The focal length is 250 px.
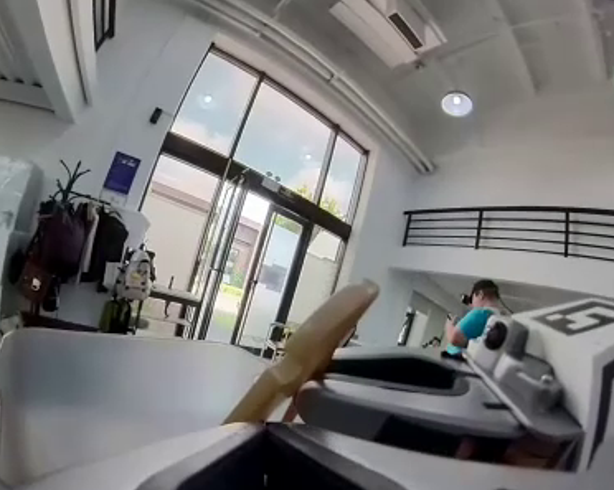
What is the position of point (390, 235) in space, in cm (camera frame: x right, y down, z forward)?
(178.1, -23.9, 543.3)

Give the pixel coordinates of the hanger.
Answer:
[311, 347]

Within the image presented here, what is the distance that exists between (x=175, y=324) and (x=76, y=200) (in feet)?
6.479

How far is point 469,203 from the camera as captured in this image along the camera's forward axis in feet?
15.754

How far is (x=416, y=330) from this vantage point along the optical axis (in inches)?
244.36

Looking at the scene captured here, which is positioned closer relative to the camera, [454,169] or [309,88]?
[309,88]

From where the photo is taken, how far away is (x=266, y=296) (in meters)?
3.899

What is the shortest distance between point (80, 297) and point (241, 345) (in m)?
2.406

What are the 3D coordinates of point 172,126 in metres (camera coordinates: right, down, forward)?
(-1.731, -1.695, 3.035)

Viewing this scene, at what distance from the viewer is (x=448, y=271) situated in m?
4.556

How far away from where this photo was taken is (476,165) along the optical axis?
490.0 cm

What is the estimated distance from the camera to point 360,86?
461.7 centimetres

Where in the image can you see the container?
(65, 388)

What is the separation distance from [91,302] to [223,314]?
1.820 m

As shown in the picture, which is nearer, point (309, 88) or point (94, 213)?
point (94, 213)

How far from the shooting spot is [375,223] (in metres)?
5.135

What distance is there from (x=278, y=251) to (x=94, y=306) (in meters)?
2.756

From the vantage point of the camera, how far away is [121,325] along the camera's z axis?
2132 mm

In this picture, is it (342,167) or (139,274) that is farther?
(342,167)
